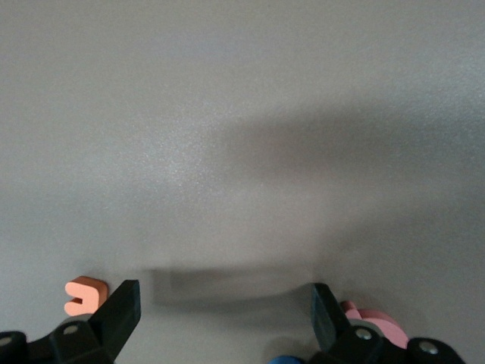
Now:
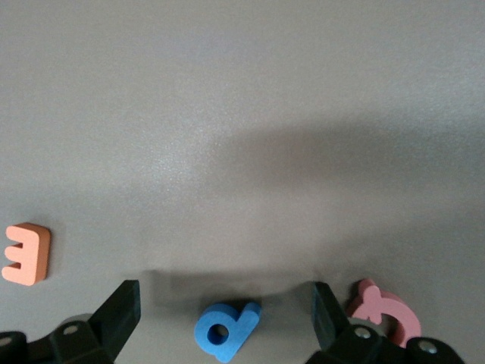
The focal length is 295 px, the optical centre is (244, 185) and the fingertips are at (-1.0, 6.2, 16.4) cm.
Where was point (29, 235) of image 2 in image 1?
[88, 291]
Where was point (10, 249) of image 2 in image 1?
[69, 304]
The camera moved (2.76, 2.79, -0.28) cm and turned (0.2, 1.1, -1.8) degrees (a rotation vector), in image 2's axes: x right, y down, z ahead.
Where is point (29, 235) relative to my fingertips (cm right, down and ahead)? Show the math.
In image 1: (88, 291)
Lens distortion: small
With the camera's turn undone = (88, 291) rotated by (-0.2, -1.1, 1.8) degrees = (77, 288)
Parallax in y = 288 - 235 = 53 px
Pixels from centre = 288 - 185 = 103 px
Depth = (focal length * move down - pixels from centre * move ahead) / parallax = (295 * 2.79 - 103 * (-0.28)) / 53 = (823.05 - (-28.84)) / 53 = 851.89 / 53 = 16.1 cm
Right of the camera ≈ -11.9 cm
Down from the camera ≈ 2.8 cm
From the fingertips = (right, down, depth) - fingertips = (-11.9, 2.8, 16.1) - (-1.0, 6.2, 16.4) = (-10.9, -3.4, -0.3) cm
Between the fingers? no
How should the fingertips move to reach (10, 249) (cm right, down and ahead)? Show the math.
In image 1: (69, 304)
Lens distortion: small
With the camera's turn undone = (69, 304) rotated by (-0.2, -1.1, 1.8) degrees = (57, 301)
Parallax in y = 301 - 249 = 52 px
Pixels from centre = 301 - 185 = 116 px
Depth = (focal length * move down - pixels from centre * move ahead) / parallax = (295 * 2.79 - 116 * (-0.28)) / 52 = (823.05 - (-32.48)) / 52 = 855.53 / 52 = 16.5 cm
Right of the camera ≈ -13.3 cm
Down from the camera ≈ 3.6 cm
From the fingertips = (right, down, depth) - fingertips = (-13.3, 3.6, 16.5) - (-1.0, 6.2, 16.4) = (-12.3, -2.6, 0.1) cm
Between the fingers? no
